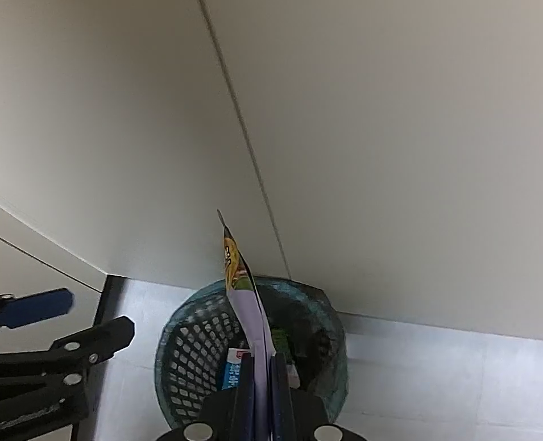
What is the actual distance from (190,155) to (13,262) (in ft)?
1.386

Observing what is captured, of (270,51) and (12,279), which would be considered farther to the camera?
(12,279)

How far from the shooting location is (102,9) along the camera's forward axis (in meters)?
0.141

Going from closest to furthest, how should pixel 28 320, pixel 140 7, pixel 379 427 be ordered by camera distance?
pixel 140 7 < pixel 28 320 < pixel 379 427

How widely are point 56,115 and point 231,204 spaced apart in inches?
6.84

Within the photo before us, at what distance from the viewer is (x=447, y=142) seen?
18.5 centimetres

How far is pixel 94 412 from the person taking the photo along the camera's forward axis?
0.678 metres

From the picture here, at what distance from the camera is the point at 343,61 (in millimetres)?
156

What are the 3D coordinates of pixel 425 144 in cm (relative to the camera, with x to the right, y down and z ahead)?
(9.0, -4.8, 19.3)

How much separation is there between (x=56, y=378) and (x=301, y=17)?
178 mm

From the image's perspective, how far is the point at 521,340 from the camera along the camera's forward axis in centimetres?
60.3

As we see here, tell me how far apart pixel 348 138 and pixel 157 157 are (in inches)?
5.87

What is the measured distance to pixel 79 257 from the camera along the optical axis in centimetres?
62.3

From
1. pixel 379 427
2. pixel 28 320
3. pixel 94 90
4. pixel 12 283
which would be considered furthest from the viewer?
pixel 379 427

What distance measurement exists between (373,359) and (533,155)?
1.909ft

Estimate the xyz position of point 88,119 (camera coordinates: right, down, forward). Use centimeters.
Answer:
(-13.4, -8.1, 23.1)

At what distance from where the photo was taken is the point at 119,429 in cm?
65.7

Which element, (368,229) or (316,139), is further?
(368,229)

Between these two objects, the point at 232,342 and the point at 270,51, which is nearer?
the point at 270,51

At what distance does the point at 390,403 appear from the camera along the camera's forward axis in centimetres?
60.4

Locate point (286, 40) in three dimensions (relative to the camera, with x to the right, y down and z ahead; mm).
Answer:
(7, -87, 152)

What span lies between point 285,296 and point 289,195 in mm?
248

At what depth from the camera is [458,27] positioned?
118 millimetres
